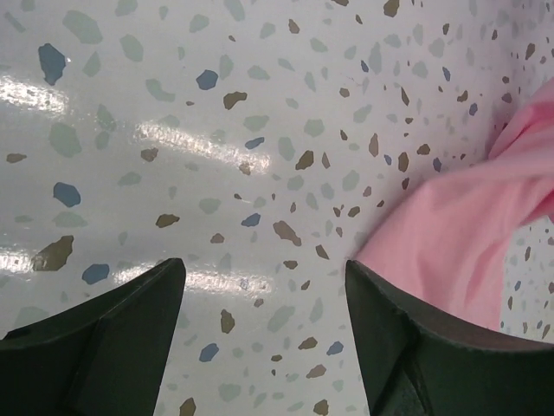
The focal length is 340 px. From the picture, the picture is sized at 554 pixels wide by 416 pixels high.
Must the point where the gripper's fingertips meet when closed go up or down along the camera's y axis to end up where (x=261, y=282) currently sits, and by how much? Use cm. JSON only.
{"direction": "down", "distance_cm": 3.2}

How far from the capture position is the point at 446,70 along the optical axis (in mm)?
338

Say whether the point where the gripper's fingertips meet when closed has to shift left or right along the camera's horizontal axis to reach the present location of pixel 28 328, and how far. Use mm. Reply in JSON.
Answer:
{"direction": "left", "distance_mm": 49}

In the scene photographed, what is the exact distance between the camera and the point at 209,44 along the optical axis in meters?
0.226

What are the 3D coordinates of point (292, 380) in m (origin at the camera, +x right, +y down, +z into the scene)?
(0.008, 0.146, 0.290)

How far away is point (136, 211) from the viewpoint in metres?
0.217

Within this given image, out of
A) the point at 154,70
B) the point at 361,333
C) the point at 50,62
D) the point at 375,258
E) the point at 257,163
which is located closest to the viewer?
the point at 361,333

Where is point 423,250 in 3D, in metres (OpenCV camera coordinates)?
(0.140, 0.039, 0.333)

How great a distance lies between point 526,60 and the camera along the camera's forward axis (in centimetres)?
40.3

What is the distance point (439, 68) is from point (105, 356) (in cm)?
36.7

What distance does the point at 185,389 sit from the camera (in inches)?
9.68

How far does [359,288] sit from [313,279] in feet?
0.554

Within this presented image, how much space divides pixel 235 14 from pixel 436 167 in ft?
0.796

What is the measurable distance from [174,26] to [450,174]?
26.5 cm

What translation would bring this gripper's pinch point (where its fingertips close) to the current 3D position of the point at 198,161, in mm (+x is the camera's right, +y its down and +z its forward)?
(-50, -58, 84)

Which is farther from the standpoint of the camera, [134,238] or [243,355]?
[243,355]

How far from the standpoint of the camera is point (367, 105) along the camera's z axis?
0.296m

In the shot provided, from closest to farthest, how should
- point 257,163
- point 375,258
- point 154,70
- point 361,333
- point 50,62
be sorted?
point 361,333 < point 50,62 < point 154,70 < point 257,163 < point 375,258

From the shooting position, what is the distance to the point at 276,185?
0.861ft

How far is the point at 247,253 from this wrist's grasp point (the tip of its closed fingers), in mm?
111

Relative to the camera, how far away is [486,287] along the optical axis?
0.393 metres

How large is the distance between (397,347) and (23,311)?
21.2 centimetres

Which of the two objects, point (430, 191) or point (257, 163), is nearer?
point (257, 163)

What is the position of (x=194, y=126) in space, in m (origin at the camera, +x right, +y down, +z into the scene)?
(-0.060, -0.057, 0.228)

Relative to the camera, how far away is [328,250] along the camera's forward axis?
29.3 cm

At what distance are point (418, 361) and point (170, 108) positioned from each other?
0.205 meters

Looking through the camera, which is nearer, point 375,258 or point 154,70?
point 154,70
